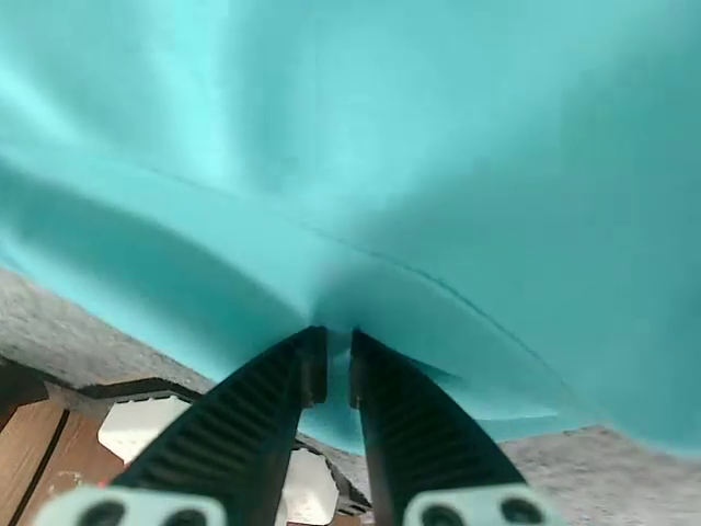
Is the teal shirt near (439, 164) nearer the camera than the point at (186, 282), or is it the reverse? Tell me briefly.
The teal shirt near (439, 164) is closest.
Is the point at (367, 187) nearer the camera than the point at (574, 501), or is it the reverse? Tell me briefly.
The point at (367, 187) is closest.
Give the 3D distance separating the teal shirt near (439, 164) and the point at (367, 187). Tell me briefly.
approx 0.6 inches
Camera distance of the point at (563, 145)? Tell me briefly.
Maybe 3.1 inches.
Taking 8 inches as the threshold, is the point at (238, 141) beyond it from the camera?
no
